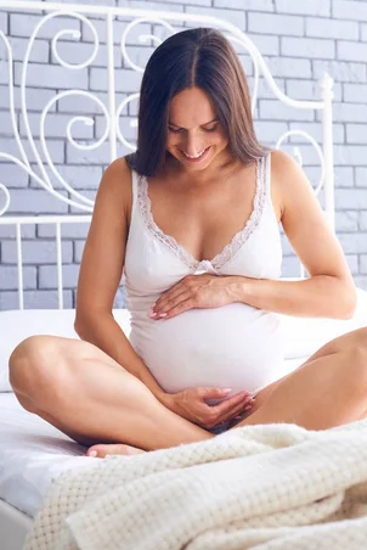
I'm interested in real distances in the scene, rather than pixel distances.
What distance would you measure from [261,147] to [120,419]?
0.64 meters

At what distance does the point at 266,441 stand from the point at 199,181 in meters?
0.78

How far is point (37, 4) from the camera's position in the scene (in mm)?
2993

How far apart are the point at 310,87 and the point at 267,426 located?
7.39 ft

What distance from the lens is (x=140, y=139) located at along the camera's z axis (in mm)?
2077

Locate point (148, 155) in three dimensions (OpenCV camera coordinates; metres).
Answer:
(-0.07, -0.23, 2.07)

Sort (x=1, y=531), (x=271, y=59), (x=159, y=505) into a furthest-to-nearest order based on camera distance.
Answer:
(x=271, y=59), (x=1, y=531), (x=159, y=505)

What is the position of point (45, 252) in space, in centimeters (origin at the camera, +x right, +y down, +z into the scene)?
(-40, -6, 313)

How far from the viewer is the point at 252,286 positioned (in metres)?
1.99

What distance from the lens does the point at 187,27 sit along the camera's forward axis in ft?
11.0

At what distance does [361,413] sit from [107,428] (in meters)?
0.42

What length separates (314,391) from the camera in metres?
1.78

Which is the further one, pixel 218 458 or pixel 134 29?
pixel 134 29

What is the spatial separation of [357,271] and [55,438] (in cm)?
194

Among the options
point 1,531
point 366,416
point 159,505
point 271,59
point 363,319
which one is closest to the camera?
point 159,505

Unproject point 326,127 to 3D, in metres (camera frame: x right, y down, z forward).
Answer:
(0.44, -0.46, 3.35)

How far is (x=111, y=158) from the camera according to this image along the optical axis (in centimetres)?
315

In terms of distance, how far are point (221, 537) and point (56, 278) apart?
2.08 meters

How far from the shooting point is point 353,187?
364 cm

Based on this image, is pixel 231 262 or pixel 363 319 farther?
pixel 363 319

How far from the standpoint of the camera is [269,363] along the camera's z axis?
6.57ft

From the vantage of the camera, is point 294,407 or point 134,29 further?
point 134,29

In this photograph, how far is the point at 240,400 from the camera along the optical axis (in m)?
1.88
